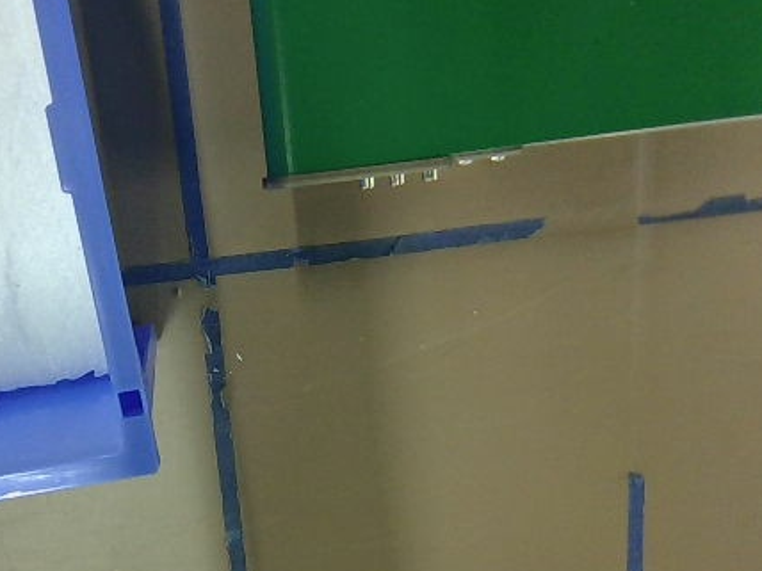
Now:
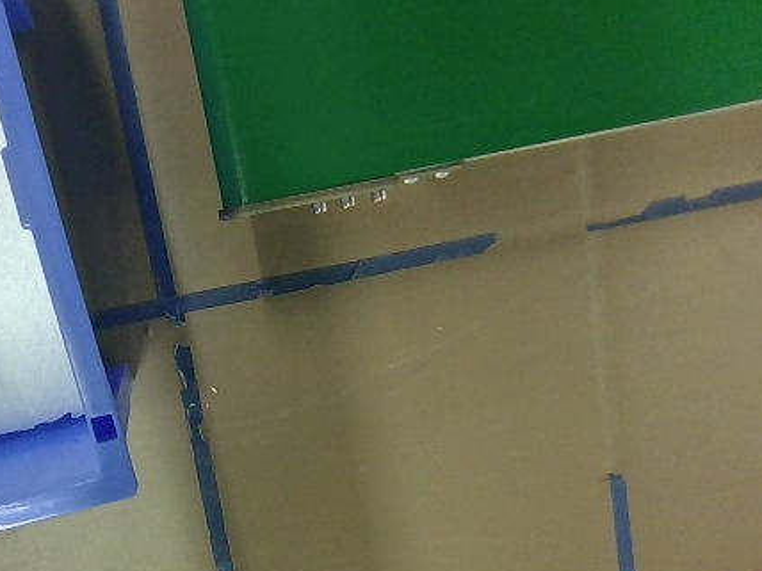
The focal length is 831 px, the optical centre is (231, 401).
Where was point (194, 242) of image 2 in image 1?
[232, 205]
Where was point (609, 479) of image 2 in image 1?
[629, 478]
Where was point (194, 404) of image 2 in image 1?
[218, 370]
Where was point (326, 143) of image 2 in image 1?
[382, 117]
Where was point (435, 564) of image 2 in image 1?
[444, 547]
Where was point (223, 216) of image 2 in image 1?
[267, 184]
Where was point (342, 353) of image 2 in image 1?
[373, 330]
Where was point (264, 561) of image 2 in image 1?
[274, 530]
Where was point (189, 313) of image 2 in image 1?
[220, 277]
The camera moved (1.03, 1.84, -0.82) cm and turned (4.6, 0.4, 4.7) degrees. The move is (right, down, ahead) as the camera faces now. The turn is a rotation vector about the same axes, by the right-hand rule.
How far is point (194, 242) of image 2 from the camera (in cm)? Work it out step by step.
Match in image 1: (232, 205)
Lens distortion: small
With the camera's turn undone = (232, 205) rotated by (-4.6, -0.4, -4.7) degrees = (213, 275)
Shift in y = 275 − 242 = 33 px
Pixels from centre = 275 − 401 = -126 px
Depth = (focal length × move down − pixels from centre × move ahead) / shift = (831 × 1.84 − (-126) × (-0.82)) / 33 = (1529.04 − 103.32) / 33 = 1425.72 / 33 = 43.2 cm
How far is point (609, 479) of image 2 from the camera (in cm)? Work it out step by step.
Match in image 1: (629, 478)
Lens distortion: small
With the camera's turn undone = (629, 478) rotated by (-4.6, -0.4, -4.7) degrees = (633, 512)
Shift in y = 512 − 479 = 33 px
Pixels from centre = 512 − 401 = 111 px
Depth = (focal length × move down − pixels from centre × move ahead) / shift = (831 × 1.84 − 111 × (-0.82)) / 33 = (1529.04 − (-91.02)) / 33 = 1620.06 / 33 = 49.1 cm
